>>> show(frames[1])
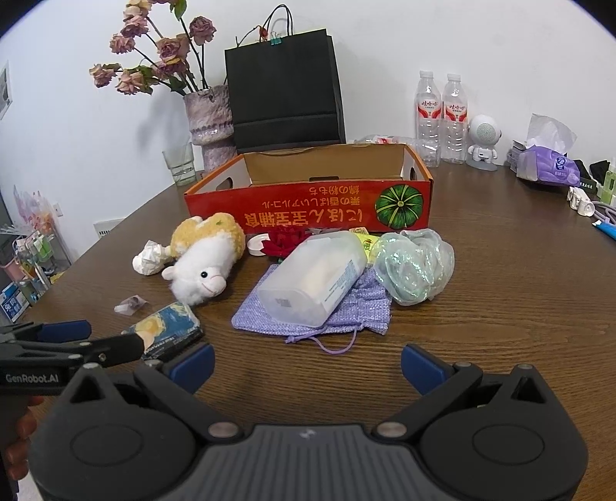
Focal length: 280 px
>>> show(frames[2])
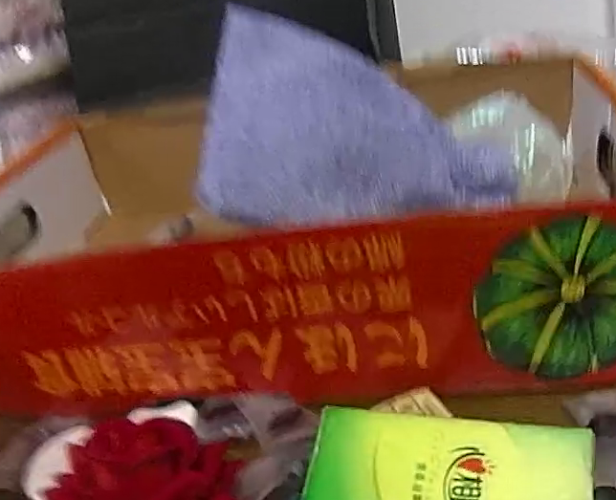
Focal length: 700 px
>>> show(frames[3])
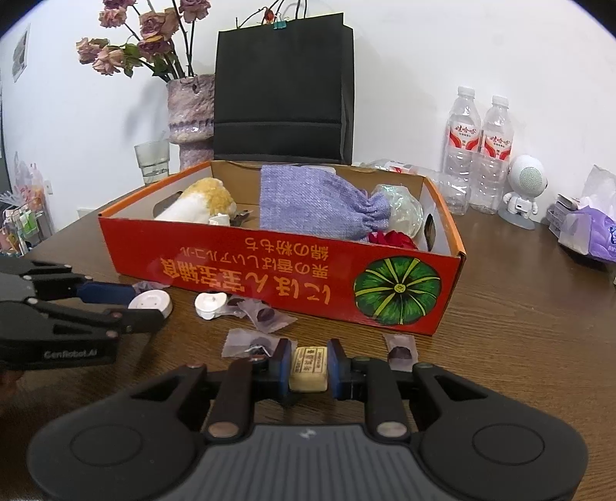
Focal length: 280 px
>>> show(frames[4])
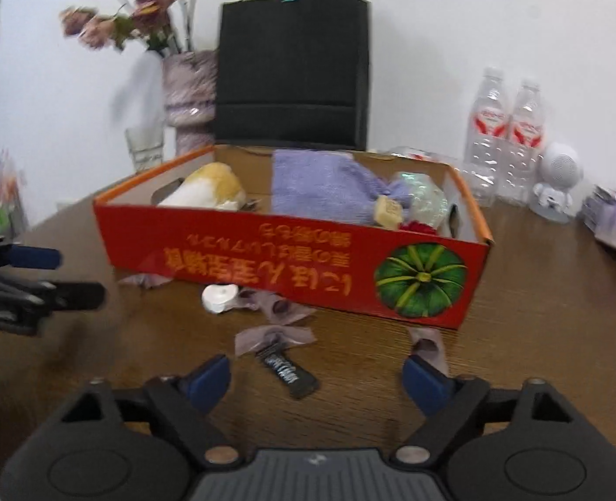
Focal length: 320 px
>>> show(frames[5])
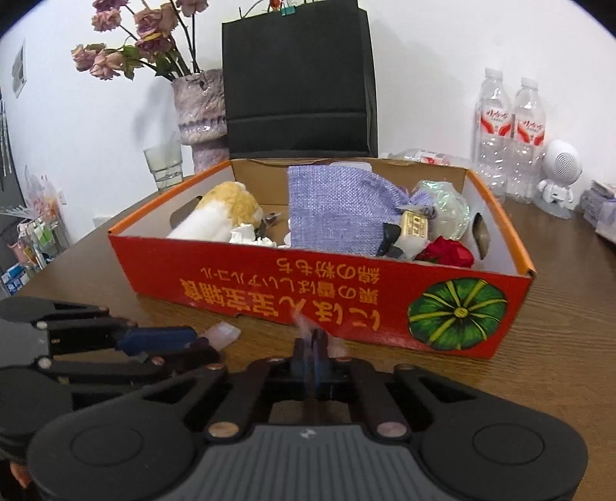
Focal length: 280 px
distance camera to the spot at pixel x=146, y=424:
0.05 meters
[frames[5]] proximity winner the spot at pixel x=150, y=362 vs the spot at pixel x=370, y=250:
The spot at pixel x=150, y=362
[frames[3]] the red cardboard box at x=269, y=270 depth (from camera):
0.21 meters
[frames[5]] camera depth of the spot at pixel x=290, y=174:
0.21 meters
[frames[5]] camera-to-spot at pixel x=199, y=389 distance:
0.07 meters
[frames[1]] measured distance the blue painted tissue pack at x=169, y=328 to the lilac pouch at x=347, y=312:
0.16 meters
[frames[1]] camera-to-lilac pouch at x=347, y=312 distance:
0.23 meters
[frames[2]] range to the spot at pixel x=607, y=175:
0.31 meters
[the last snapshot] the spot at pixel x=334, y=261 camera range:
0.15 meters
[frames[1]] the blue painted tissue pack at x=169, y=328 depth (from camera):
0.25 meters
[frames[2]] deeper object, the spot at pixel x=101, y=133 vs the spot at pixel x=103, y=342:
The spot at pixel x=101, y=133
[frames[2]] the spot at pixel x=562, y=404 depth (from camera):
0.22 meters
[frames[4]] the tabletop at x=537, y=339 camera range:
0.20 meters
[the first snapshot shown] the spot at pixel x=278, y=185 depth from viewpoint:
0.34 meters
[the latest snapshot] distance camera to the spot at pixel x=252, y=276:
0.18 meters
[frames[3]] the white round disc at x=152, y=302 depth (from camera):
0.22 meters
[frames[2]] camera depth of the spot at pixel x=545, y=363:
0.22 meters
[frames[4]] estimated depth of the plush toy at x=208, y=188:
0.29 meters
